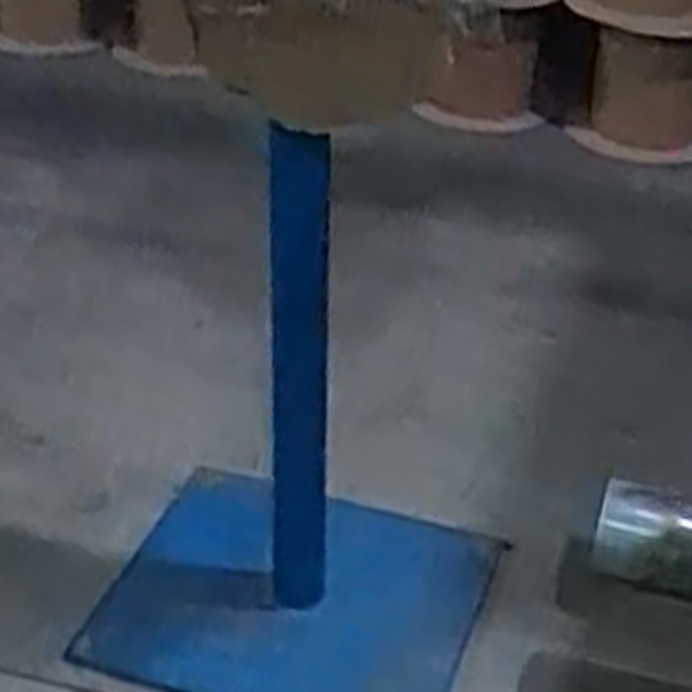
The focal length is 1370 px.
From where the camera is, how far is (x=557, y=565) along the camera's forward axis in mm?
1795

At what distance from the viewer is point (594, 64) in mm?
2888

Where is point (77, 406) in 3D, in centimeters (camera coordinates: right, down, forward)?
(-41.7, 9.2, 217.5)

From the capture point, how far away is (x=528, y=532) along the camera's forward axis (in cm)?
185.0

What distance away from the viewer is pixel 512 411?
6.730 feet

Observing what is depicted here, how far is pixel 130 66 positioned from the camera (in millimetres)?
2887

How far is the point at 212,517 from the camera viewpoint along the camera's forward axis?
1843mm

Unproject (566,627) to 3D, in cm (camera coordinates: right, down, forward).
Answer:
(27.6, 35.0, 172.5)

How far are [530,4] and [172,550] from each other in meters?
1.57

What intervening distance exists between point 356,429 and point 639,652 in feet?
2.02

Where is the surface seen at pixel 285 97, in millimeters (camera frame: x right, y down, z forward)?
(-59, -242, 1324)

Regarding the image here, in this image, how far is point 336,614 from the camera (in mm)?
1742

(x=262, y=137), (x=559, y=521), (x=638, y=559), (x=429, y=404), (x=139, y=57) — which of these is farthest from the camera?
(x=139, y=57)

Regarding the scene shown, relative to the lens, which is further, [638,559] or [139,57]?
[139,57]

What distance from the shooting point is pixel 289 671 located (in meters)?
1.68

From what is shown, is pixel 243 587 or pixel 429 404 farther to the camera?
pixel 429 404

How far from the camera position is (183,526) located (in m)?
1.85

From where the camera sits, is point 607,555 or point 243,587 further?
point 243,587

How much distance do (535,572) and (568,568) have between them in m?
0.05

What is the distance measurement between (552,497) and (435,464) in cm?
19.3

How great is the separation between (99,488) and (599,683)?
754 mm

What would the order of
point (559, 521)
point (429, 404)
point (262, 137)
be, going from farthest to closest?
point (262, 137) > point (429, 404) > point (559, 521)

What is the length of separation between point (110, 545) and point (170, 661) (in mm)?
225
